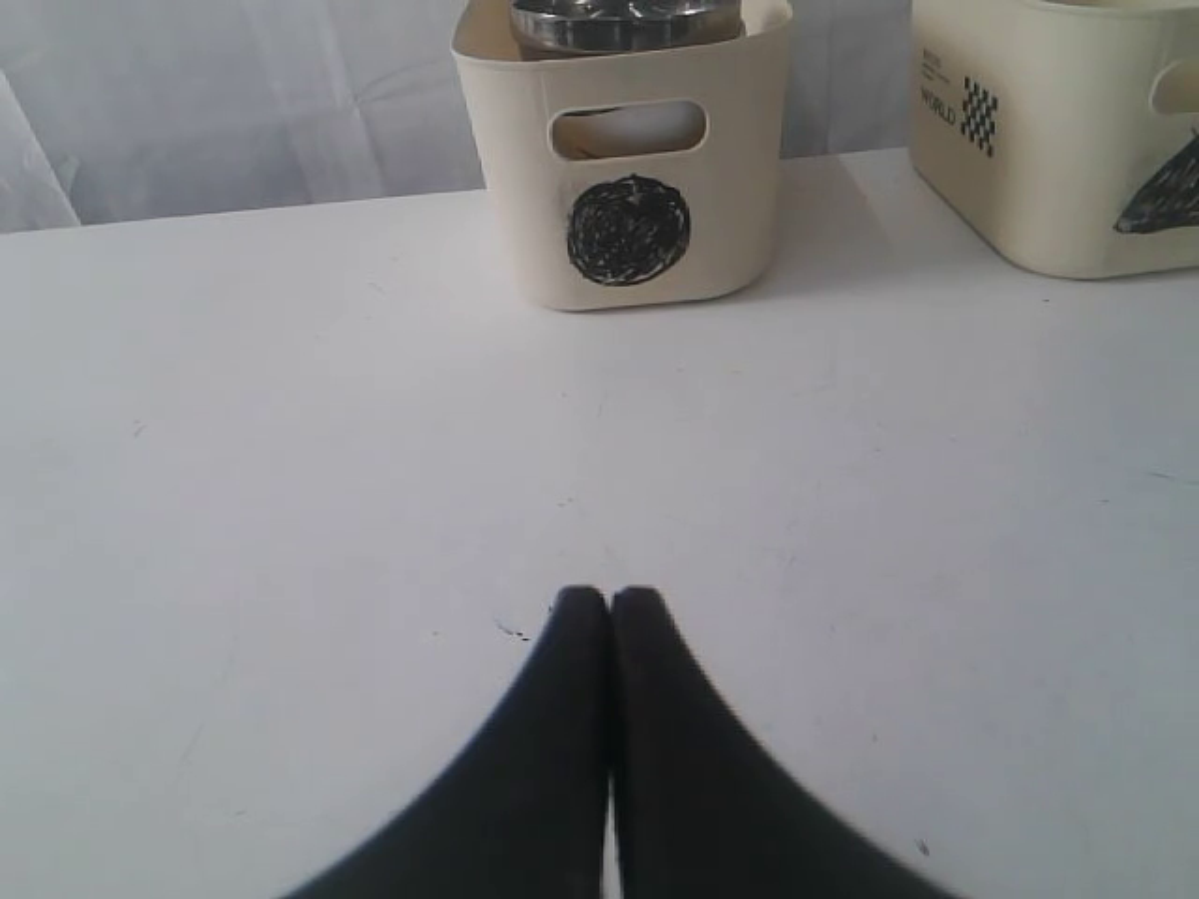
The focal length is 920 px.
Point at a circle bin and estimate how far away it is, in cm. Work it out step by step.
Location: (630, 163)
Endpoints: (480, 155), (778, 155)
Apparent size = 778 − 480 = 298 px
Physical size ≈ 15.5 cm
Distance = focal length × physical size ÷ apparent size = 920 × 15.5 ÷ 298 = 47.9 cm
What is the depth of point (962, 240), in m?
0.566
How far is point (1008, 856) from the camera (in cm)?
25.2
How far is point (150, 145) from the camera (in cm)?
76.4
